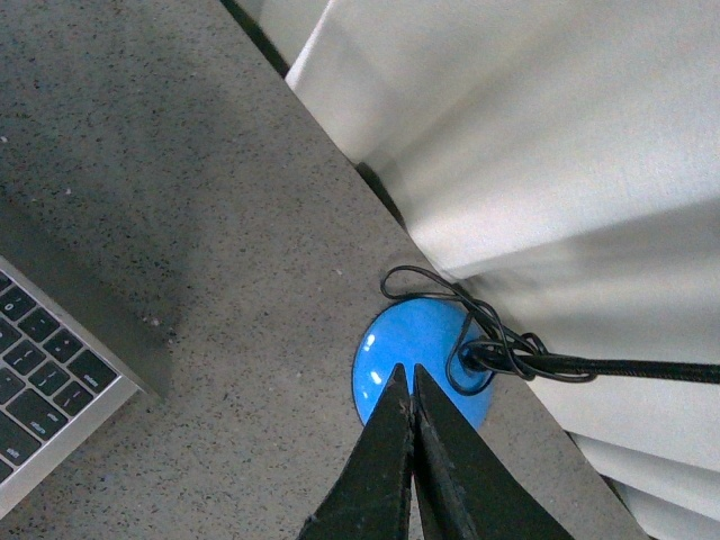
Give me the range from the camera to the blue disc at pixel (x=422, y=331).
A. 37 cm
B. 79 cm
A
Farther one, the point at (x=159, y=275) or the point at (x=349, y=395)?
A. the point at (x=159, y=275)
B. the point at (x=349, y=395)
B
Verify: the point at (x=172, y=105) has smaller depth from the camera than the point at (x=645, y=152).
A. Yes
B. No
B
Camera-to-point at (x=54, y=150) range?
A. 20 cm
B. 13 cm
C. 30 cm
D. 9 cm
C
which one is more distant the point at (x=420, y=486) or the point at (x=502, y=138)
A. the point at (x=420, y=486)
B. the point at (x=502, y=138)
B
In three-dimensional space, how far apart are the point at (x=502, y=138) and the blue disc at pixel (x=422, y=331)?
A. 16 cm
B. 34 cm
A
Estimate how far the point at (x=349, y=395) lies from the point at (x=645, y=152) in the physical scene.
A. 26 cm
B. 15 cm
A
